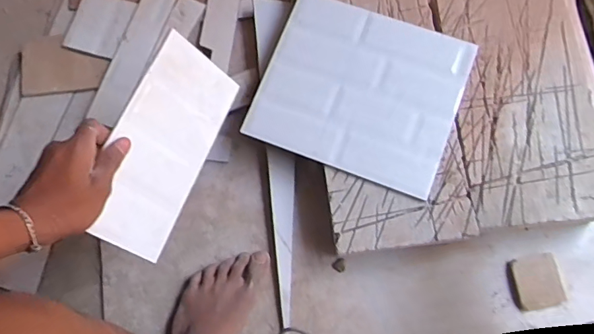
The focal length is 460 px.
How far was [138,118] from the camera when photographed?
51.7 centimetres

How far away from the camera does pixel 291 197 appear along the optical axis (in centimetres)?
71.5

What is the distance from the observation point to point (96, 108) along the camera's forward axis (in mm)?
746

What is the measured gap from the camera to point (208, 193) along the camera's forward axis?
0.736 m

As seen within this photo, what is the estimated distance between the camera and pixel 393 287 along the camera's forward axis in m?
0.690

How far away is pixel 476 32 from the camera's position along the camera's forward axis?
0.699 metres

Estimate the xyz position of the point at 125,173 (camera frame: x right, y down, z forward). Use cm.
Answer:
(-19.1, 0.7, 51.1)

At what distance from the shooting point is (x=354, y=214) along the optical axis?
64.7cm

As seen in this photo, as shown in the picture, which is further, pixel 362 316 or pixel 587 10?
pixel 587 10

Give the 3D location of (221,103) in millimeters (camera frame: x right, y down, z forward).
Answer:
(-97, -81, 589)

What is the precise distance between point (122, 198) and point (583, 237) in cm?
64.8

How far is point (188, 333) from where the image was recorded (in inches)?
25.62

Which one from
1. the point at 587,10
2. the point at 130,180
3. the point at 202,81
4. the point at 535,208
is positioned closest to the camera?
the point at 130,180

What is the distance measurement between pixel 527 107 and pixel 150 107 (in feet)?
1.721

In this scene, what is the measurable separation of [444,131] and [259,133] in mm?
267

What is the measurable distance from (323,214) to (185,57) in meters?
0.312

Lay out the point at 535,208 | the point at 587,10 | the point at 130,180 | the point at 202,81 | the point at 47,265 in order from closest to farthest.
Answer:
the point at 130,180 < the point at 202,81 < the point at 535,208 < the point at 47,265 < the point at 587,10

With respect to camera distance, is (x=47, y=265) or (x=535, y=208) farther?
(x=47, y=265)

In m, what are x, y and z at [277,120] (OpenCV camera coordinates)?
(-0.029, -0.068, 0.678)

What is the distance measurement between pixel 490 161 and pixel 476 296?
20.5 cm

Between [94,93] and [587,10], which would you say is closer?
[94,93]

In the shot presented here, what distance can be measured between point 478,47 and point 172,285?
58.2 cm

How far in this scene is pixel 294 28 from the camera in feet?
2.312
